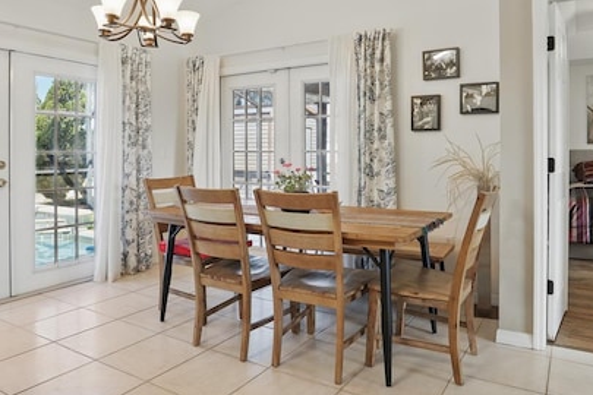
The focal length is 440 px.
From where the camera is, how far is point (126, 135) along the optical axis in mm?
4211

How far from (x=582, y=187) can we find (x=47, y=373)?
5.64 m

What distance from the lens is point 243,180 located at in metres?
4.73

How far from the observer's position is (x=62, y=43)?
3817mm

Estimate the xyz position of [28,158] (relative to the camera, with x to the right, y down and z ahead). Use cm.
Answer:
(-215, -33, 375)

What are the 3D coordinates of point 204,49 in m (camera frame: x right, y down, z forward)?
(-0.99, -1.63, 4.79)

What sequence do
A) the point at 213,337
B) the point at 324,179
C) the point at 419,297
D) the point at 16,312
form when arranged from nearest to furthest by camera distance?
1. the point at 419,297
2. the point at 213,337
3. the point at 16,312
4. the point at 324,179

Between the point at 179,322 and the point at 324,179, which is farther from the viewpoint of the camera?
the point at 324,179

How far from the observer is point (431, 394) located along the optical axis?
2.14m

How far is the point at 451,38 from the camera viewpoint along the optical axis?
333 cm

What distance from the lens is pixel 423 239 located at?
104 inches

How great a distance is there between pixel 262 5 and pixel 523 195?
311cm

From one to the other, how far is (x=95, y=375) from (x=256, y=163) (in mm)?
2585

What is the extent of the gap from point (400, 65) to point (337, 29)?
0.71m

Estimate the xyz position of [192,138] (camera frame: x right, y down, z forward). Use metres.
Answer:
(-1.10, -0.65, 4.82)

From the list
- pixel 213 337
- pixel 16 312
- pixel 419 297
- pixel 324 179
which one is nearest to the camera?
pixel 419 297

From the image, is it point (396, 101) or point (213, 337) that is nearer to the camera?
point (213, 337)

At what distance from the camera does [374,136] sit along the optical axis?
11.9 ft

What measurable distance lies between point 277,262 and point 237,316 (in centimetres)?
99

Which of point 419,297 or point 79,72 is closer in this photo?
point 419,297

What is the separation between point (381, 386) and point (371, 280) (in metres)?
0.52

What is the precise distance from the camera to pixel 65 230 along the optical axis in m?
4.11

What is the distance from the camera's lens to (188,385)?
2330mm
